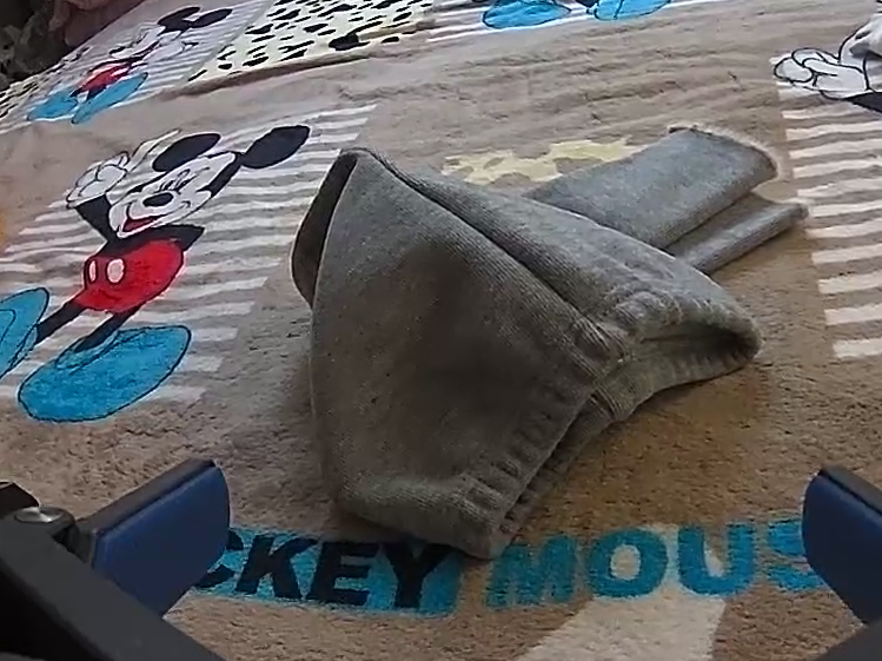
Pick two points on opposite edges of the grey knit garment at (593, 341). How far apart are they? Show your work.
True size: about 18.3 cm
Opposite edges: (311, 359), (756, 332)
Size in the image = sqrt((756 - 311)^2 + (359 - 332)^2) = 446 px
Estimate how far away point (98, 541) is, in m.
0.095
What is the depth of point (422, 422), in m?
0.336
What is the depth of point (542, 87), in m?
0.651
